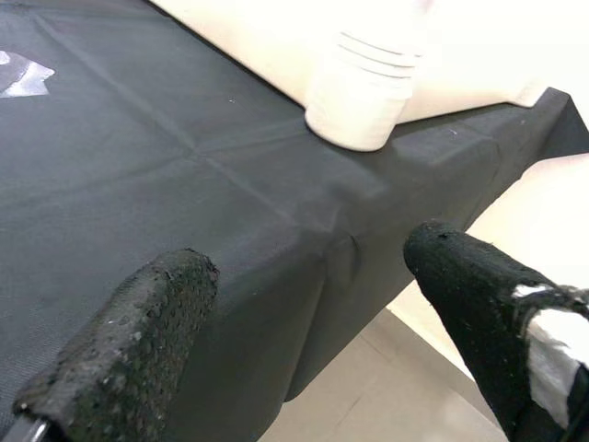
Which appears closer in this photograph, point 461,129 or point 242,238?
point 242,238

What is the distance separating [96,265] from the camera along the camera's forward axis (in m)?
0.112

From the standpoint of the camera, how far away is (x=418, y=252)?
98 mm

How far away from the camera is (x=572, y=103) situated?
0.584 metres

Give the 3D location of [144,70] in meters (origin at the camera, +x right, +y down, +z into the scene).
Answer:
(-0.097, -0.094, 0.232)

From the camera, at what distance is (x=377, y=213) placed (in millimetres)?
187

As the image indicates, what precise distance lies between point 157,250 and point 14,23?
0.215 m

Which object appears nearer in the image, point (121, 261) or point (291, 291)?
point (121, 261)

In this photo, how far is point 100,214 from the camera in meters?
0.129

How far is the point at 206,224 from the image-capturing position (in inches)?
5.50

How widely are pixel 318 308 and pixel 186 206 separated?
7.2 centimetres

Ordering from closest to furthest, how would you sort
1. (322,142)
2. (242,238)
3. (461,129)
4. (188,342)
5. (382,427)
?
(188,342) → (242,238) → (322,142) → (461,129) → (382,427)

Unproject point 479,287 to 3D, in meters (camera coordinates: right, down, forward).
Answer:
(0.035, 0.013, 0.071)

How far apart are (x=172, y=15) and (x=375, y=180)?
25.7 centimetres

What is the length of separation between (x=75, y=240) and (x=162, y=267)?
0.185 feet

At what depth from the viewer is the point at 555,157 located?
26.52 inches

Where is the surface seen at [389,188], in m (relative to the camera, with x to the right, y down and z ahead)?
(0.050, -0.017, 0.204)

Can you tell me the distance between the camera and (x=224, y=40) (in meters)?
0.296

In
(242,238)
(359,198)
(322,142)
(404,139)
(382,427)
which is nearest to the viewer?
(242,238)

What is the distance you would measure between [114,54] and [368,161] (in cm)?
17.7

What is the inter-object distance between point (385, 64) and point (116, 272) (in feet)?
0.589

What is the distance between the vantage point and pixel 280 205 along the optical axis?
0.530ft

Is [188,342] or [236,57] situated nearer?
[188,342]
